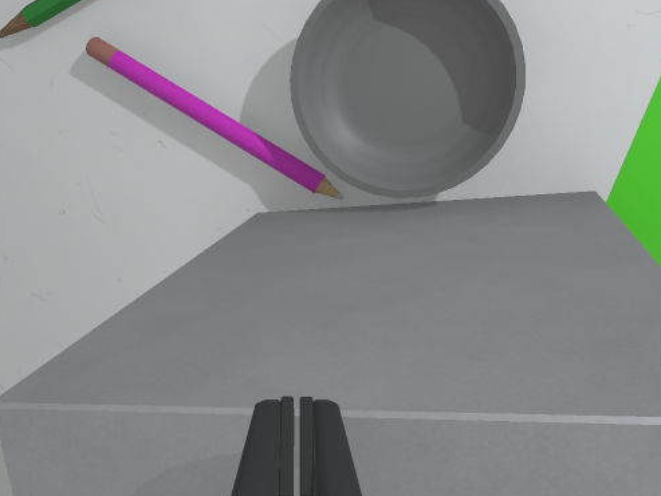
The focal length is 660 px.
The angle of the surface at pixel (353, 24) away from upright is 53°.
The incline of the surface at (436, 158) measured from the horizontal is 40°.
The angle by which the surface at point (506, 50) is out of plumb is 36°.
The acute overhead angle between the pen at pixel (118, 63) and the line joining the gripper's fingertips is 29°.
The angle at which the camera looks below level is 70°.
